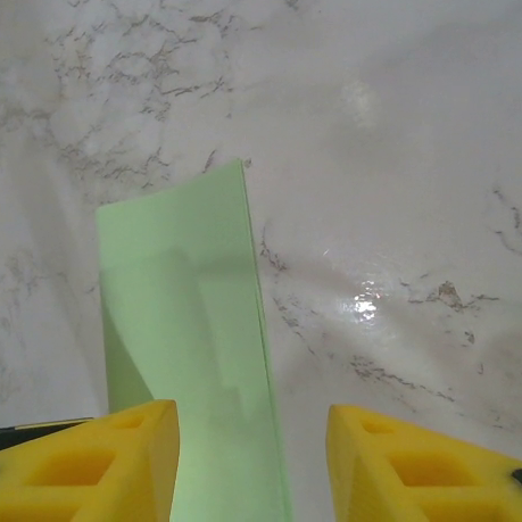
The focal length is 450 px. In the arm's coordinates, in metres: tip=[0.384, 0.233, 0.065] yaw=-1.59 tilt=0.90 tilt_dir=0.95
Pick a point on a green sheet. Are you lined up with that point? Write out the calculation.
Green sheet: at (179, 282)
Going straight down, the gripper lands at: (381, 382)
Gap right in the image: about -0.099 m
Gap up in the image: about 0.026 m
Image right, in the arm's axes = (cos(yaw), sin(yaw)) = (cos(-1.59), sin(-1.59)) = (-0.019, -1.000)
Image up, in the arm's axes = (-sin(yaw), cos(yaw)) = (1.000, -0.019)
Move = gap right * image right + gap up * image up = -0.099 * (-0.019, -1.000) + 0.026 * (1.000, -0.019) = (0.028, 0.099) m
New position = tip + move = (0.384, 0.233) + (0.028, 0.099) = (0.412, 0.332) m
Length of the move = sqrt(0.028^2 + 0.099^2) = 0.103 m
Lined up (within 0.02 m)? 0.103 >= 0.02, so no
